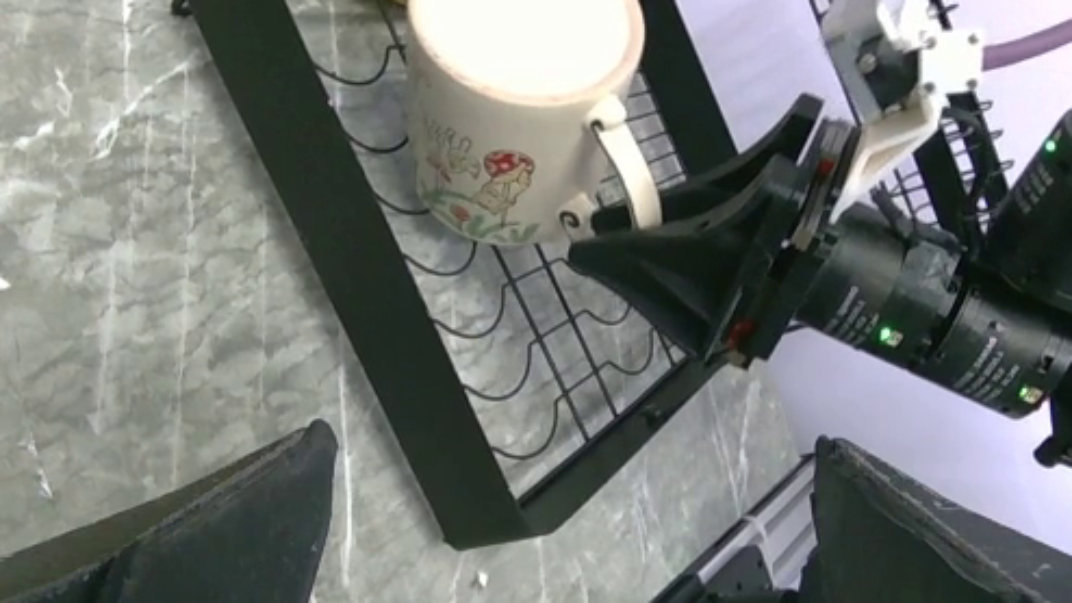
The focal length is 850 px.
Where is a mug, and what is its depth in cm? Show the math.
Pixel: (528, 29)
Edges: (409, 95), (632, 75)
Apparent span = sqrt((632 - 409)^2 + (95 - 75)^2) = 224 px
True span ≈ 9.5 cm
Depth = focal length * true span / apparent span = 850 * 9.5 / 224 = 36.0 cm
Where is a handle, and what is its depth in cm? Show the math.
Pixel: (610, 116)
Edges: (600, 103), (656, 225)
Apparent span = sqrt((656 - 600)^2 + (225 - 103)^2) = 134 px
True span ≈ 5.7 cm
Depth = focal length * true span / apparent span = 850 * 5.7 / 134 = 36.2 cm
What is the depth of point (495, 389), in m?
0.449
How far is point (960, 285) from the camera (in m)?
0.329
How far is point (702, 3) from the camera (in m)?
0.786
